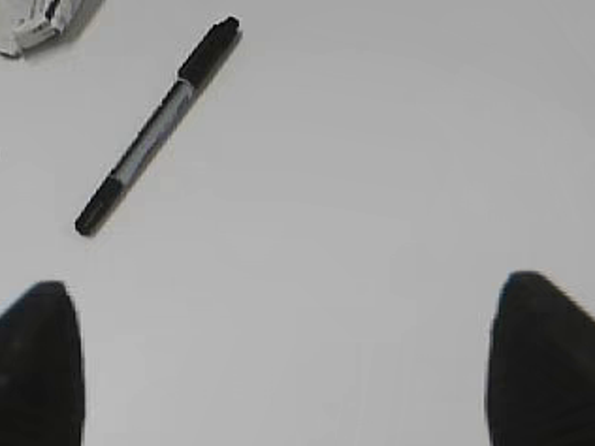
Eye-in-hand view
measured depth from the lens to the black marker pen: 44.1 cm
